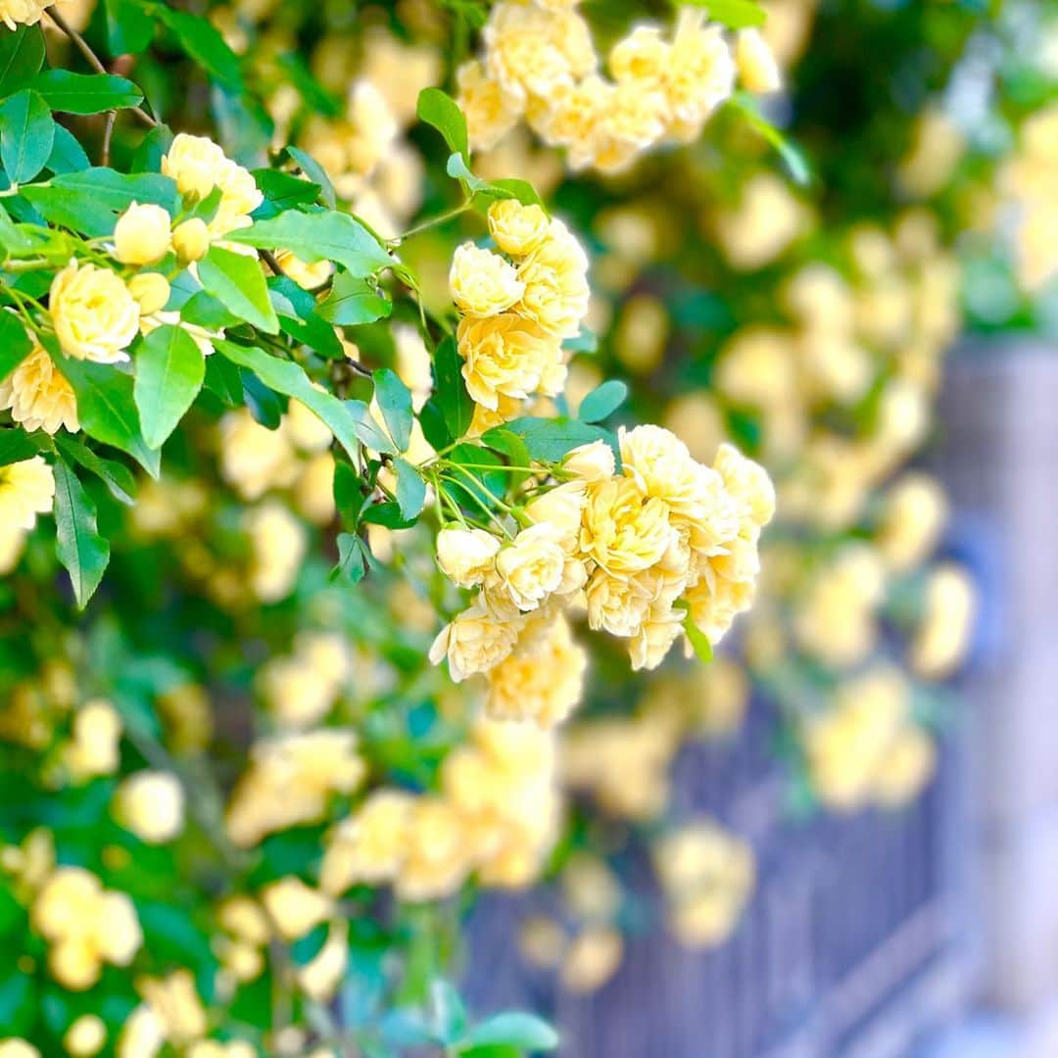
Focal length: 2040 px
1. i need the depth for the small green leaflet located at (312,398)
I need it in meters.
0.470m
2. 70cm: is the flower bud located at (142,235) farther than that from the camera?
no
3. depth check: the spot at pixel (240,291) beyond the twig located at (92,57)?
no
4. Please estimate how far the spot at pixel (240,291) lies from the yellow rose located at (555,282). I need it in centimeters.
9.0cm
